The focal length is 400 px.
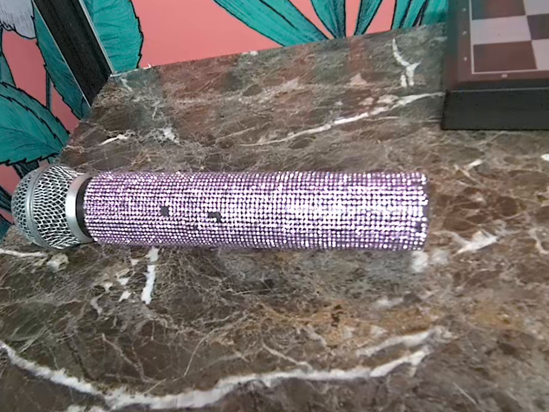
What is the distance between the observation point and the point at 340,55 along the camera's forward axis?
1.195 feet

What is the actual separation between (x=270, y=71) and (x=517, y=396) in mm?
295

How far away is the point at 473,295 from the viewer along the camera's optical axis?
19.0cm

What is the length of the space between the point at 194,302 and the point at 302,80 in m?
0.21

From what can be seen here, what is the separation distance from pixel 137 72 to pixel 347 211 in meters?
0.31

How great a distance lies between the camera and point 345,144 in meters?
0.28

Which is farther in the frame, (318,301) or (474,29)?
(474,29)

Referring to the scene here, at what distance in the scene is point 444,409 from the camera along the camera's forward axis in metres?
0.16

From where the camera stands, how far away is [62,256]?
0.836 feet

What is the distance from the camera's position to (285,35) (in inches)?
16.79

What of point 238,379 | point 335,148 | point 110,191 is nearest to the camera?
point 238,379

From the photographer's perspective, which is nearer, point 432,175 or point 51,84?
point 432,175

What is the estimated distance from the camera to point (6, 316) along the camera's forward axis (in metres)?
0.23

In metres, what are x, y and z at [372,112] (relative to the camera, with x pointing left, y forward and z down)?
(-0.069, 0.302, -0.062)

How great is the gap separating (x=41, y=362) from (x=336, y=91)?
0.877ft

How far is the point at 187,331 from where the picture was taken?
0.20m

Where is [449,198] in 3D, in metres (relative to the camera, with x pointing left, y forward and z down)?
(-0.096, 0.233, -0.003)

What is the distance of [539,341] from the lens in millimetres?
171

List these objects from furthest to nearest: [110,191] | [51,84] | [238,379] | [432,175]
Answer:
1. [51,84]
2. [432,175]
3. [110,191]
4. [238,379]

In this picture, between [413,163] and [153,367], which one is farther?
[413,163]

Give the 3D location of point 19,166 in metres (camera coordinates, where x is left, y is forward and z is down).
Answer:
(0.235, 0.361, -0.033)

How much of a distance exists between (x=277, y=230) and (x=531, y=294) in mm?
117

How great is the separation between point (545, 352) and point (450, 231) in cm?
6.9
